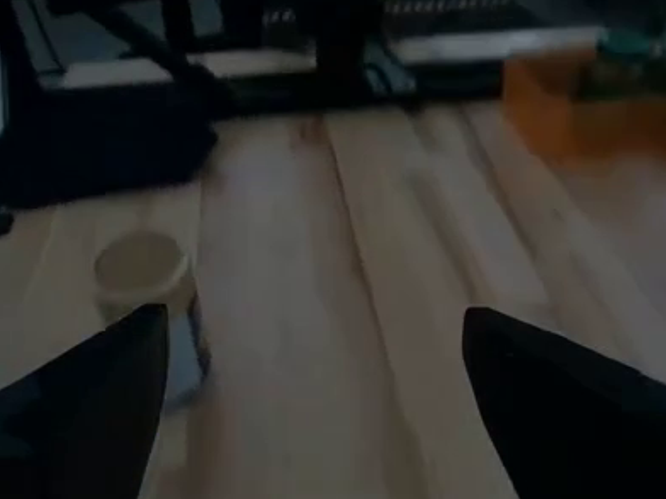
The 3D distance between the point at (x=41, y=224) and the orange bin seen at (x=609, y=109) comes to 55.1 centimetres.
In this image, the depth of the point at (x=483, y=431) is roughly 35.9 centimetres.
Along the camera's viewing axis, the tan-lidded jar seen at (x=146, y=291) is 28.8 centimetres out.
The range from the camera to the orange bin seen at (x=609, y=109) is 55.2 centimetres.
